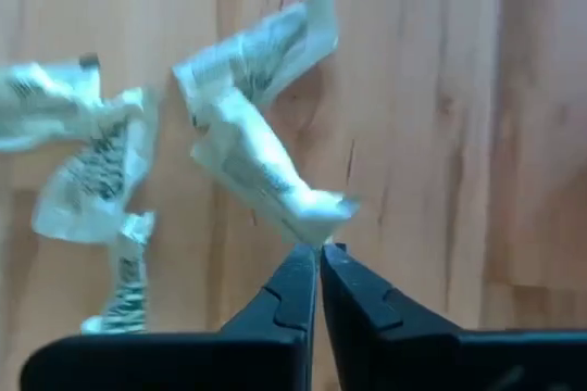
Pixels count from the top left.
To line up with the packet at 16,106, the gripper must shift left.
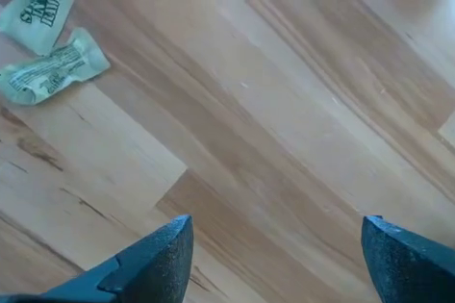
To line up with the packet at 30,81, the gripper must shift left.
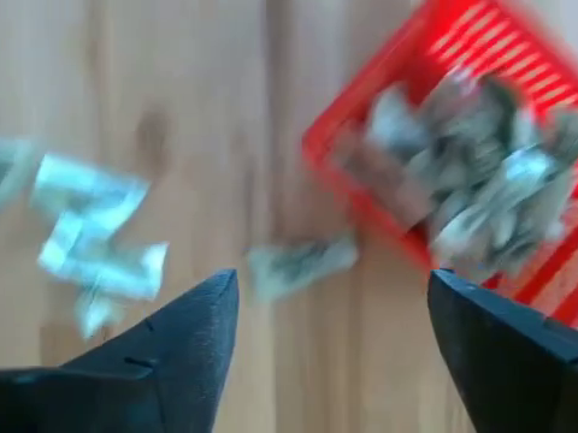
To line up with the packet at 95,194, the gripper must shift left.
